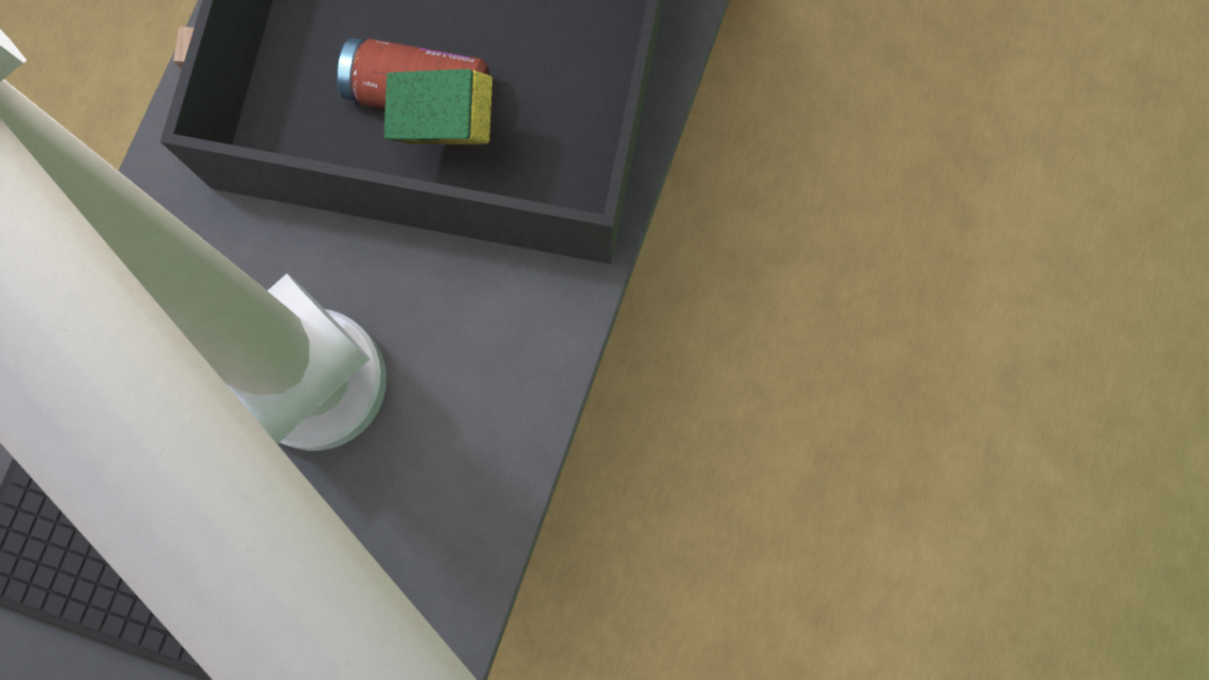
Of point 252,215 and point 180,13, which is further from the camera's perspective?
point 180,13

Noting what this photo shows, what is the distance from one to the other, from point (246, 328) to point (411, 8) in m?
0.480

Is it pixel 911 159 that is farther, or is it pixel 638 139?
pixel 911 159

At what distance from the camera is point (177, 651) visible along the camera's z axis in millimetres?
913

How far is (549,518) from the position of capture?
1.600m

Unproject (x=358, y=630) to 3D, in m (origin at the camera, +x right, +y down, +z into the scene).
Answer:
(-0.094, 0.111, 0.395)

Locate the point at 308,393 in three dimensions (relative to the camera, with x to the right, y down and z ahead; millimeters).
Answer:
(-239, 43, 835)

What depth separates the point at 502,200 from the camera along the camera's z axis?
0.887 m

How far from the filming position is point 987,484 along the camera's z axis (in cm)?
161.0

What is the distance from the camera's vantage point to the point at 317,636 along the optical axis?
386mm

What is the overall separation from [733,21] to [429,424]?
1082 millimetres

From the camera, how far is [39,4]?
1771 mm

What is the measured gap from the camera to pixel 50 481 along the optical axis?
14.86 inches

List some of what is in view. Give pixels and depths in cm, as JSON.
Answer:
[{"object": "sponge", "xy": [438, 107], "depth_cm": 91.3}]

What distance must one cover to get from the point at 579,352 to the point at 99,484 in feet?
2.076

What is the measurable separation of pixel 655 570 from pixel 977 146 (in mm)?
877

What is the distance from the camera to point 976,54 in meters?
1.753
